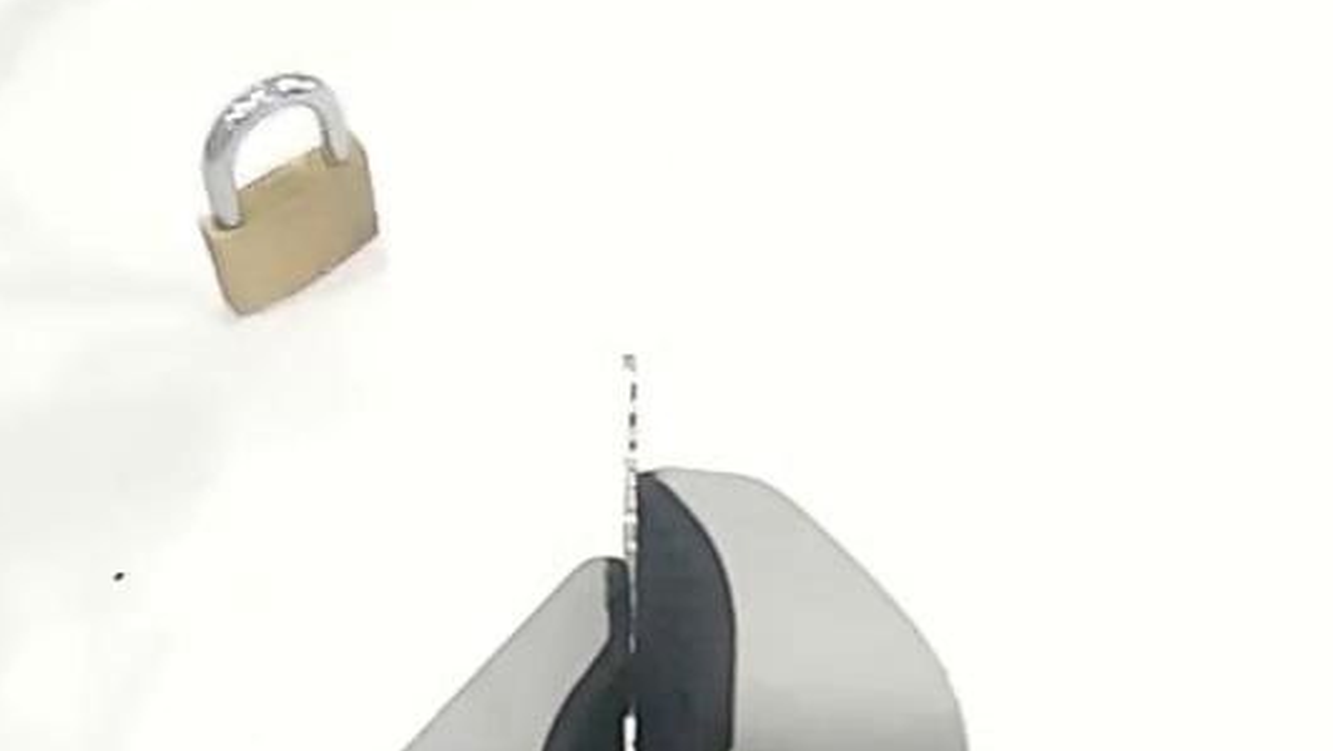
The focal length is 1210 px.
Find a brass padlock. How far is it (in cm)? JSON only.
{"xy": [302, 222], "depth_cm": 29.5}
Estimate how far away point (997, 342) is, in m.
0.32
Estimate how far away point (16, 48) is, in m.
0.34
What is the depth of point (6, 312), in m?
0.30
